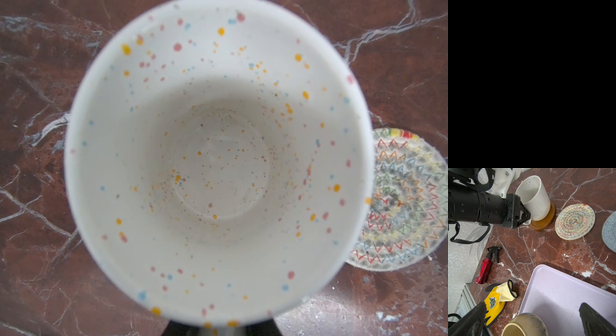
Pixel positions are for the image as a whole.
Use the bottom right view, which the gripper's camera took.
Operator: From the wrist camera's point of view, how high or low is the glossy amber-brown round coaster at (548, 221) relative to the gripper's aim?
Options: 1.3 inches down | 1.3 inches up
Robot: 1.3 inches up
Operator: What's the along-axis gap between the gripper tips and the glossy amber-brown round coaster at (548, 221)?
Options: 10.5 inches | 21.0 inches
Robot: 10.5 inches
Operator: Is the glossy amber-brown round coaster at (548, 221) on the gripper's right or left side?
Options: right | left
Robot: right
